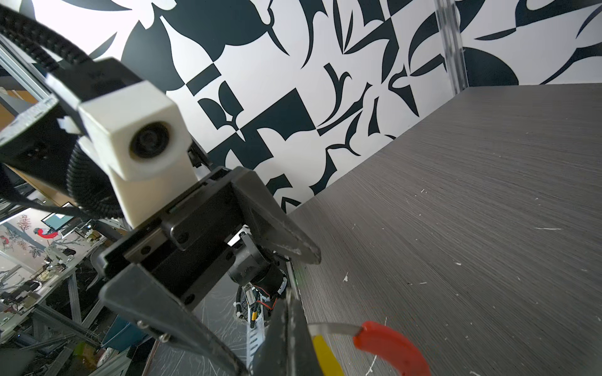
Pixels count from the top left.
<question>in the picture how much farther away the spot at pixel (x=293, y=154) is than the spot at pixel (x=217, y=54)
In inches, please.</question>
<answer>Approximately 5.5 inches.</answer>
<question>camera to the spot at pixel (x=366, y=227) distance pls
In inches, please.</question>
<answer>18.6 inches.</answer>
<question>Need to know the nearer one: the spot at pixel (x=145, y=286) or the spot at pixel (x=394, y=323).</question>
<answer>The spot at pixel (x=145, y=286), I think.</answer>
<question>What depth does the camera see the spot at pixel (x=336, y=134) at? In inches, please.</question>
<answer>Roughly 28.0 inches.</answer>
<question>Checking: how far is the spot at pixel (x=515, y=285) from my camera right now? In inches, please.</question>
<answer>About 10.4 inches from the camera.</answer>
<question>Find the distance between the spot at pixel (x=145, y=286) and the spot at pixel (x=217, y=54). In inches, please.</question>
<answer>Close to 24.3 inches.</answer>
